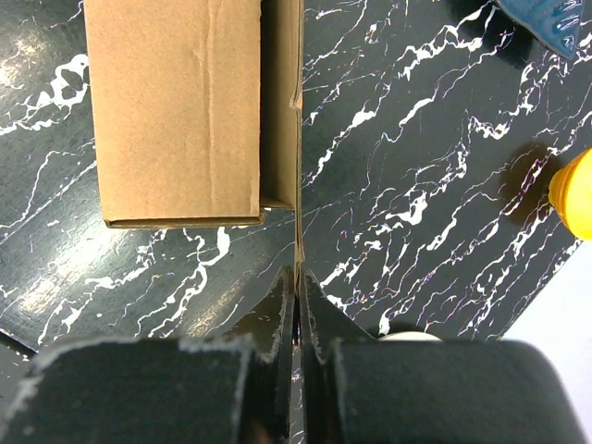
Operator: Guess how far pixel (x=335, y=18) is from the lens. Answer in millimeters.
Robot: 332 millimeters
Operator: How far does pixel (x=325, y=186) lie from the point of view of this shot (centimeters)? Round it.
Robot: 36 centimeters
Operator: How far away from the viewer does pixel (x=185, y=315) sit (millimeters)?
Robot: 339 millimeters
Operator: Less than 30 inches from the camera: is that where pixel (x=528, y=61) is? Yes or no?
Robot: Yes
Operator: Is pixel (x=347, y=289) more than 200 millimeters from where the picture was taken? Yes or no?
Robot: Yes
